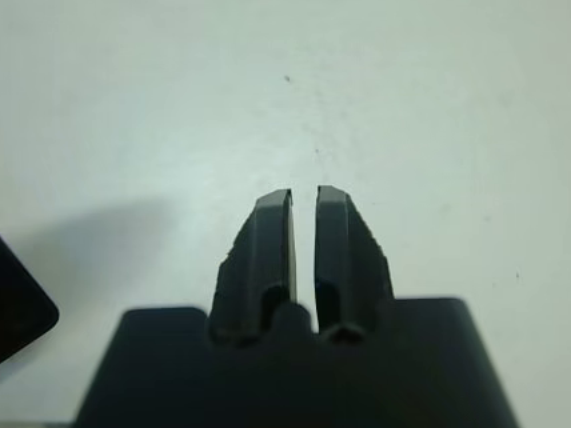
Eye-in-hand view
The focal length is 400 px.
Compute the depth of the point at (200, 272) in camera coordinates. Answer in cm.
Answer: The point at (200, 272) sits about 17.0 centimetres away.
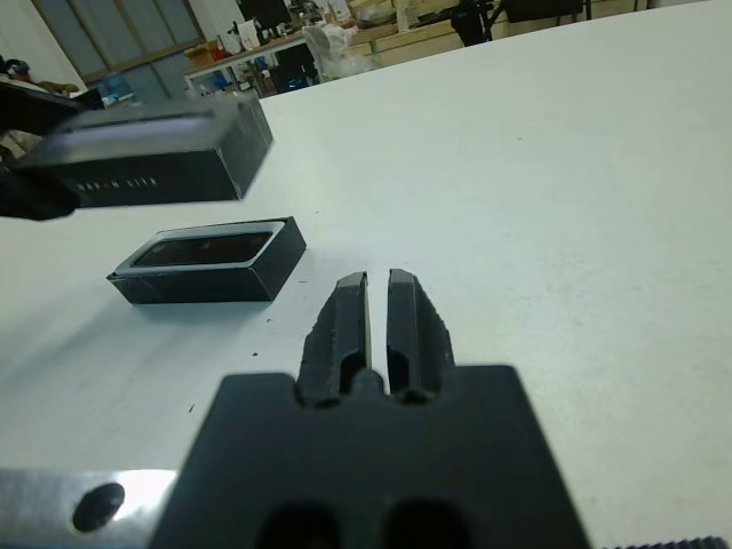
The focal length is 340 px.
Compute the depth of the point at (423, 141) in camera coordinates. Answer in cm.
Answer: The point at (423, 141) sits about 29.1 centimetres away.
